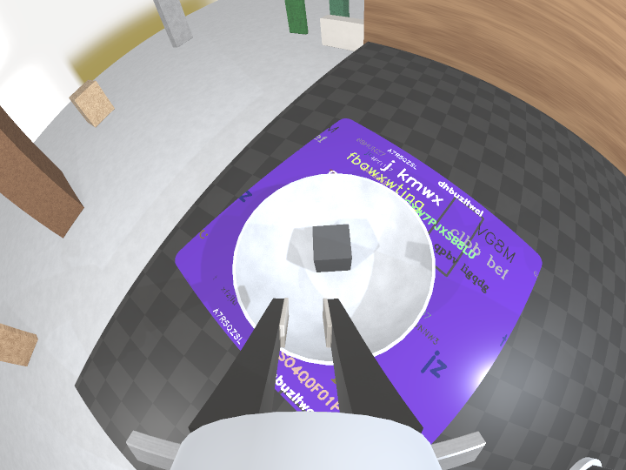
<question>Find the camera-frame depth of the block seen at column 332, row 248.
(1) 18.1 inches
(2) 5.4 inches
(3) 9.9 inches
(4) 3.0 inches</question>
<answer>3</answer>
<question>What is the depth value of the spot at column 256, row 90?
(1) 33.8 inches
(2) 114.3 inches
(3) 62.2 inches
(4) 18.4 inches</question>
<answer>3</answer>
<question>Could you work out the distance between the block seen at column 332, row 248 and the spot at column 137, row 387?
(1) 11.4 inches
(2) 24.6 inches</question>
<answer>1</answer>
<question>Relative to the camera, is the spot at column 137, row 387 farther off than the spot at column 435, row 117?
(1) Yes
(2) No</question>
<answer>2</answer>
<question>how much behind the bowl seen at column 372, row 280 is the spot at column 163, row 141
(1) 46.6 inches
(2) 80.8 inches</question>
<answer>1</answer>
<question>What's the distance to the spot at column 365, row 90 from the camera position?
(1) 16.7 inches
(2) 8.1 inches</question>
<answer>1</answer>
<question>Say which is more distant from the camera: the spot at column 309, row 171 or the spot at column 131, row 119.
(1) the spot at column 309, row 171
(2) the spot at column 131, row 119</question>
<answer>2</answer>
